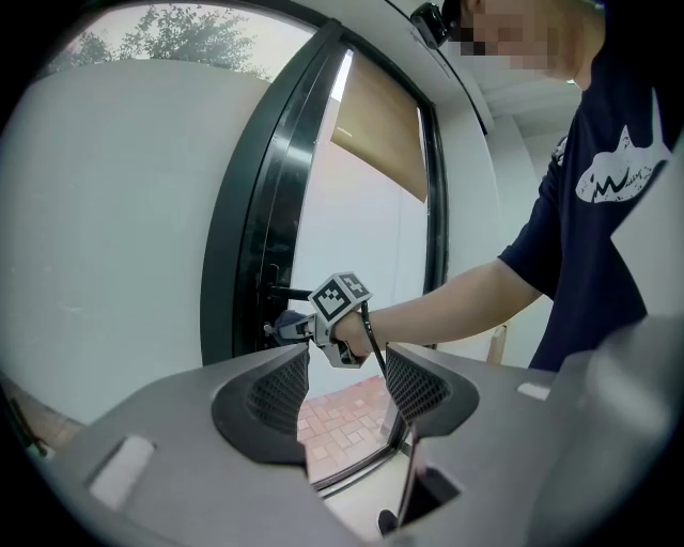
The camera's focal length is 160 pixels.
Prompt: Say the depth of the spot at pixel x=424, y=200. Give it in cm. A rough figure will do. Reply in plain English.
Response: The camera sees the spot at pixel x=424, y=200 at a depth of 72 cm.

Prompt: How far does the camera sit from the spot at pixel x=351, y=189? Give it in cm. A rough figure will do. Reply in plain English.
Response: The depth of the spot at pixel x=351, y=189 is 48 cm.

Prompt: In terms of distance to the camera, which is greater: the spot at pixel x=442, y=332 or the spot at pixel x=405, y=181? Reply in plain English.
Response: In terms of distance to the camera, between the spot at pixel x=442, y=332 and the spot at pixel x=405, y=181 the larger belongs to the spot at pixel x=405, y=181.

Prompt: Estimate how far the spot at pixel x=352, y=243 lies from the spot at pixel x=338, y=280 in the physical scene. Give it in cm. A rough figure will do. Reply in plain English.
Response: The distance separating the spot at pixel x=338, y=280 and the spot at pixel x=352, y=243 is roughly 26 cm.

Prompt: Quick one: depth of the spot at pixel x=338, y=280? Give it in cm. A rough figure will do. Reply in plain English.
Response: The estimated depth of the spot at pixel x=338, y=280 from the camera is 27 cm.

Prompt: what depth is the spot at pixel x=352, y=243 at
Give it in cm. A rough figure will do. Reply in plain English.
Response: Measured from the camera, the spot at pixel x=352, y=243 is 50 cm away.

